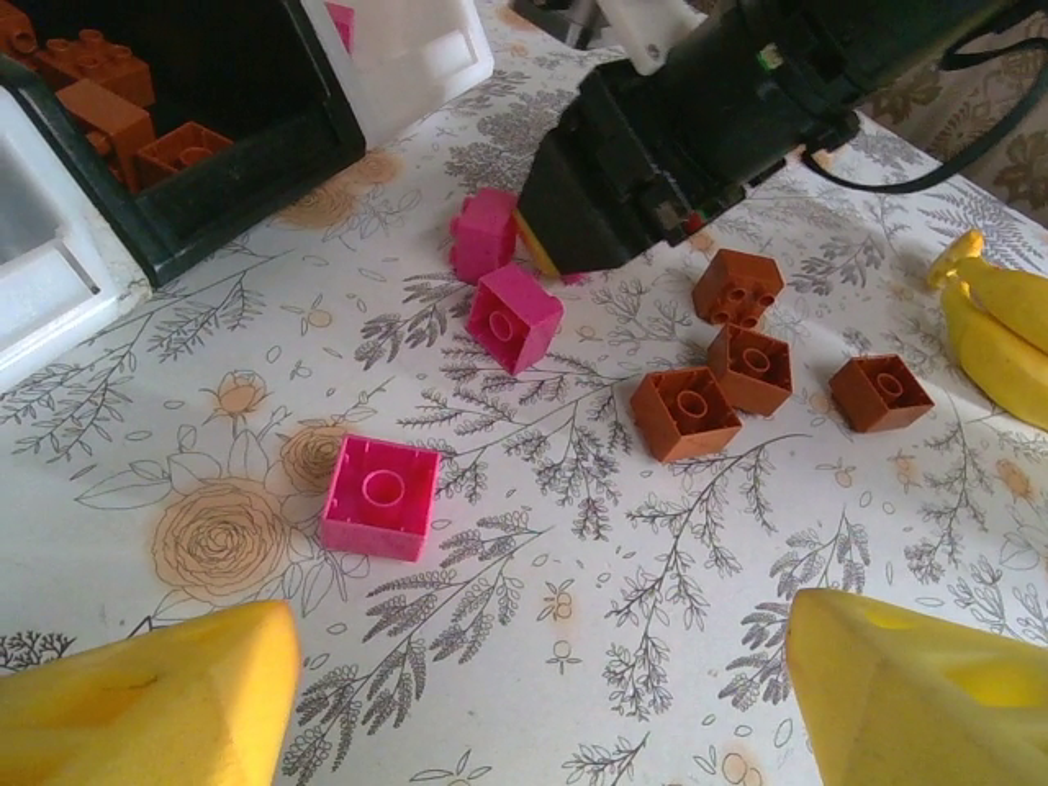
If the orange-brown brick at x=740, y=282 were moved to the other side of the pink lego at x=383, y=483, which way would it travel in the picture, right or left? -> Left.
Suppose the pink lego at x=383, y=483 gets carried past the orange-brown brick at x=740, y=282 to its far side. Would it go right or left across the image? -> Right.
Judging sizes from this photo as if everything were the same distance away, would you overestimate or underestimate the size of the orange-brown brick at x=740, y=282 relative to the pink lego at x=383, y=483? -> Underestimate.
